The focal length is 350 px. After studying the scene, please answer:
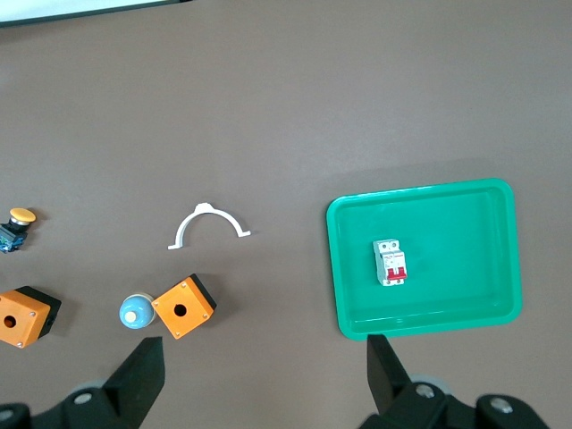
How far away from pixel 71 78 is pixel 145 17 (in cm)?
17.4

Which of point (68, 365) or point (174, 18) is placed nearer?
point (174, 18)

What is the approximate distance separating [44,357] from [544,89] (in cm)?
105.4

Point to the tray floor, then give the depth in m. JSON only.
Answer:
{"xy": [465, 232], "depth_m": 0.629}

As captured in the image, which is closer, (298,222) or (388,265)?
(388,265)

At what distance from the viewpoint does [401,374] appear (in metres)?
0.117

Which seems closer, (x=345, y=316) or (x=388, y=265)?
(x=388, y=265)

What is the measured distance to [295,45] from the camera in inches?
24.16

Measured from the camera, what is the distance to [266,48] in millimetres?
615

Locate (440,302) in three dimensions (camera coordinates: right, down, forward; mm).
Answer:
(282, 161, 638)

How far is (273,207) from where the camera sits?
2.079ft

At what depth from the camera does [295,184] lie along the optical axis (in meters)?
0.630

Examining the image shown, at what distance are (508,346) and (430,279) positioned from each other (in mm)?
199

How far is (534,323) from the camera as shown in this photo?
0.639 m

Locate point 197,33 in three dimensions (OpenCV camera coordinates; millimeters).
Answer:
(-163, -327, 615)

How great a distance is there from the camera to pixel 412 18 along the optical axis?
60.7 centimetres

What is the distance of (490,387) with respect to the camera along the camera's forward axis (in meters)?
0.649

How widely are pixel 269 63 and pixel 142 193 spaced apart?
330 millimetres
